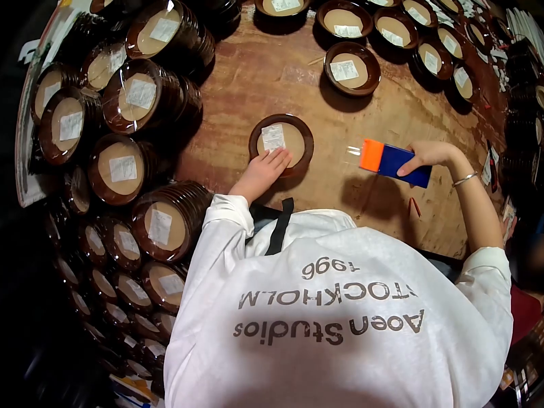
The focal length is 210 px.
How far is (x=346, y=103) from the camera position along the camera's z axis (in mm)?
474

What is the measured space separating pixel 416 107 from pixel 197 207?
0.65 metres

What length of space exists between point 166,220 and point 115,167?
0.539 ft

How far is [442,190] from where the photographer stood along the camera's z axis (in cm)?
52.1

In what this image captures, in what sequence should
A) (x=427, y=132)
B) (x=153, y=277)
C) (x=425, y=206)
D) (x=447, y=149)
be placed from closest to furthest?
(x=447, y=149) → (x=153, y=277) → (x=427, y=132) → (x=425, y=206)

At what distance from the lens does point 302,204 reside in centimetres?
56.1

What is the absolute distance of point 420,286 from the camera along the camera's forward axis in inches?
7.95

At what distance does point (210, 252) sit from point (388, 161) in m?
0.34

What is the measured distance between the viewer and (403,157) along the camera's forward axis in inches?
12.60

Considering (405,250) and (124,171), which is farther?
(124,171)

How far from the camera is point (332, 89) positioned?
0.47 m

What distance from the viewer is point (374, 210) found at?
0.55 m

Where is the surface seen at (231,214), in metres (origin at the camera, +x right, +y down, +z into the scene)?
(-0.073, 0.019, 0.370)

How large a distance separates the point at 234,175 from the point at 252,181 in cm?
12.8

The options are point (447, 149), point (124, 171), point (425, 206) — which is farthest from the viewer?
point (425, 206)

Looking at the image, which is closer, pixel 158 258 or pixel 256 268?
pixel 256 268

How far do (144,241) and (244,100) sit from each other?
41.5 cm

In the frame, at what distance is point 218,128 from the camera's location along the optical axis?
1.714 ft

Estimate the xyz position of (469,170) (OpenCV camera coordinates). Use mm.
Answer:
(329, -59, 228)

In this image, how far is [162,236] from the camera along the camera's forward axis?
404 mm

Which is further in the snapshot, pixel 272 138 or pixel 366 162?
pixel 272 138

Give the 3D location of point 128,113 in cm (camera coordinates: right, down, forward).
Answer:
(-29.2, -17.9, 31.6)

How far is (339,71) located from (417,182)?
1.054ft
